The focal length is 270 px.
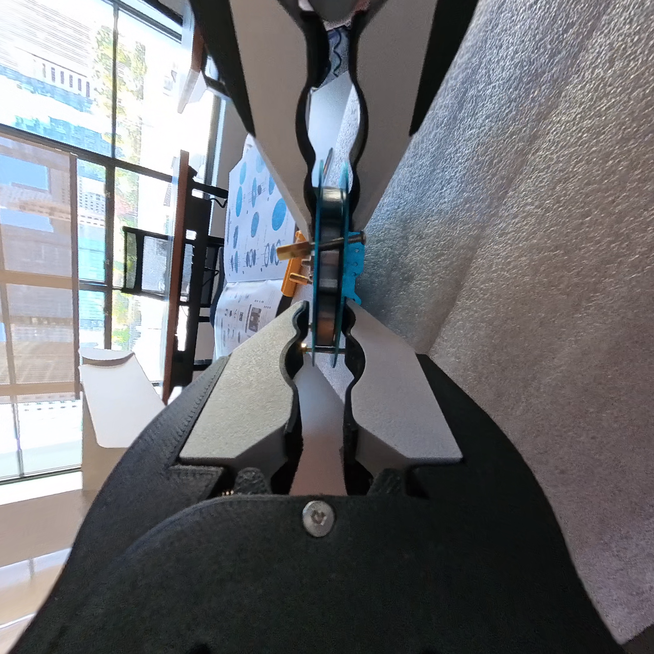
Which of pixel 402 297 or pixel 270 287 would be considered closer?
pixel 402 297

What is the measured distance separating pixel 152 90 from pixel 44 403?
3454 mm

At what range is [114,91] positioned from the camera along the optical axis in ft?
7.982

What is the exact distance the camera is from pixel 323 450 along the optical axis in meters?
0.238

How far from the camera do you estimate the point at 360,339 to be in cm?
10.2

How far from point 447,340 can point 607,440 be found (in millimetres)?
67

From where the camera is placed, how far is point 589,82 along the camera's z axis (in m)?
0.099

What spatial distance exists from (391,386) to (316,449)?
19.4 cm

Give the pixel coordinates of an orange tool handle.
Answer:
(288, 287)

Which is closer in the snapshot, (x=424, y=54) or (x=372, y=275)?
(x=424, y=54)

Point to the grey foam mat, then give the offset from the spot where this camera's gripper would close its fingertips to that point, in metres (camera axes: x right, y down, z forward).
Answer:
(513, 247), offset (0.081, -0.020, -0.035)

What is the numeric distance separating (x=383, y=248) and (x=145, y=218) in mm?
3484

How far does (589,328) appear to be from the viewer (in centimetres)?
9.6

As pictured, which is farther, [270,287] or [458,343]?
[270,287]

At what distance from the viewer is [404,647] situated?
37mm

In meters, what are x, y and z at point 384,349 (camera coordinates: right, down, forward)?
(0.020, 0.008, 0.097)

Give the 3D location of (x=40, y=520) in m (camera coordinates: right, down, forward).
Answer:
(-3.300, 2.225, 3.159)

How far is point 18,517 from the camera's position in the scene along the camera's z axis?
3.039 metres

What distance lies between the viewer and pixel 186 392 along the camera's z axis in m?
0.082
